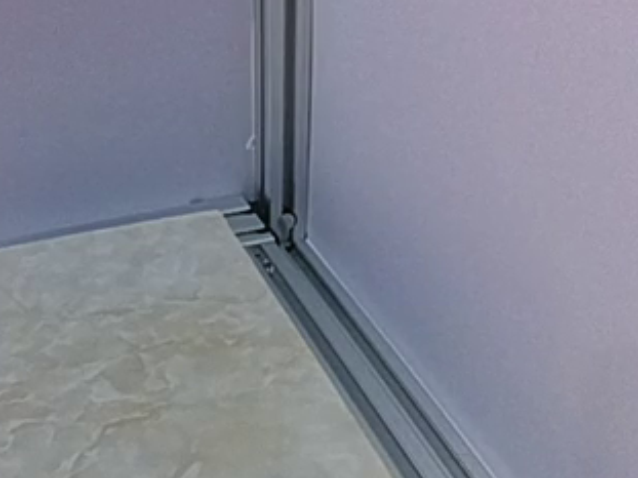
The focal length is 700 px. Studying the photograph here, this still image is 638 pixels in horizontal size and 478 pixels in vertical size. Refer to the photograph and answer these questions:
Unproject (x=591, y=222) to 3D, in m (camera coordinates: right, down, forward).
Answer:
(0.098, -0.008, 0.241)

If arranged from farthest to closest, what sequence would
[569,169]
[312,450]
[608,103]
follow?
[312,450] → [569,169] → [608,103]

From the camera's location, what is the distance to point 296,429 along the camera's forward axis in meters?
0.286

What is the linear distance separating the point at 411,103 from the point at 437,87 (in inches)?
1.02

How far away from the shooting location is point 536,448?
270mm

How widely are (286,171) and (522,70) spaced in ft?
0.821

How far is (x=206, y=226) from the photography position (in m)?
0.438

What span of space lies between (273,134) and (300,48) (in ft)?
0.213

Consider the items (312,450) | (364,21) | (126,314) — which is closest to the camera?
(312,450)

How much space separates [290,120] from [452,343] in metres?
0.213

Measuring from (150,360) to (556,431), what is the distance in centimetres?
18.6

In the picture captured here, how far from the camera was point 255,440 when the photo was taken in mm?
279

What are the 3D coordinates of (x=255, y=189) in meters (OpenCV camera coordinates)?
(-0.046, -0.036, 0.514)

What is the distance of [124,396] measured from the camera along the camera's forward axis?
296 millimetres

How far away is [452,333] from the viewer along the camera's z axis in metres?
0.330

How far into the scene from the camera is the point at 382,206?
0.390 metres

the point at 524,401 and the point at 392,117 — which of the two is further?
the point at 392,117

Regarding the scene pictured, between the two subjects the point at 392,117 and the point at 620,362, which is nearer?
the point at 620,362

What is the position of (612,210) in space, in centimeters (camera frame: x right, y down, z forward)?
(10.3, -1.2, 23.1)

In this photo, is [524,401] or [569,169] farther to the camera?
[524,401]

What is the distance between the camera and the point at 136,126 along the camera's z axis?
0.457 meters

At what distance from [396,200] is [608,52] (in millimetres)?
169

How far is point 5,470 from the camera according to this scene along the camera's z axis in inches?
9.88
